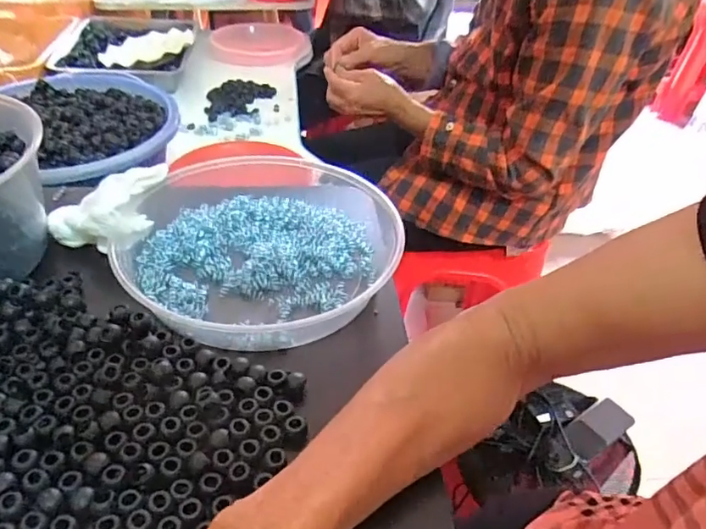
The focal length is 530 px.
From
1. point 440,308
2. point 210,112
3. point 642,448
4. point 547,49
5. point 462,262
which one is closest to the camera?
point 547,49

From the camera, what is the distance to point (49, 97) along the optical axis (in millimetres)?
694

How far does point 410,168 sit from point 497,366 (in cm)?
65.0

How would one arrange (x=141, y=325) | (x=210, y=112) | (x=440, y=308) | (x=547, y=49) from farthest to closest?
(x=440, y=308) > (x=210, y=112) > (x=547, y=49) > (x=141, y=325)

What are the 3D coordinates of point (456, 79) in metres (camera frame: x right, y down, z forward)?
(0.166, -0.302, 0.925)

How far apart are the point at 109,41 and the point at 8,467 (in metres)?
1.09

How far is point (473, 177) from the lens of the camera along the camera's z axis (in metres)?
0.86

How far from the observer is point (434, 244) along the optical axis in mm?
959

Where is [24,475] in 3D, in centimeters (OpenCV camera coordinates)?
(-18.3, 11.7, 26.7)

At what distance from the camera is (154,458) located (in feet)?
0.93

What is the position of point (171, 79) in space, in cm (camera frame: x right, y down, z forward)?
(-33.5, -33.6, 97.1)

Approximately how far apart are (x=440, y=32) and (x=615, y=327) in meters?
1.39

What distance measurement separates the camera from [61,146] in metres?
0.57

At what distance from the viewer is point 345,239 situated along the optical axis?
469 millimetres

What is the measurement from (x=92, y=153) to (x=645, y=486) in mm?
884

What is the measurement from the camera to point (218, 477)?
0.28m

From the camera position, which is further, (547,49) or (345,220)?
(547,49)

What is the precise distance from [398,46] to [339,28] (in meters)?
0.60

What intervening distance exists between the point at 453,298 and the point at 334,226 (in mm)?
1133

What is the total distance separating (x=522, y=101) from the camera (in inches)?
29.86

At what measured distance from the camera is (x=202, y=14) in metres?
1.23

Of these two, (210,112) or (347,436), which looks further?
(210,112)

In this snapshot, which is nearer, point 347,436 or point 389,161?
point 347,436
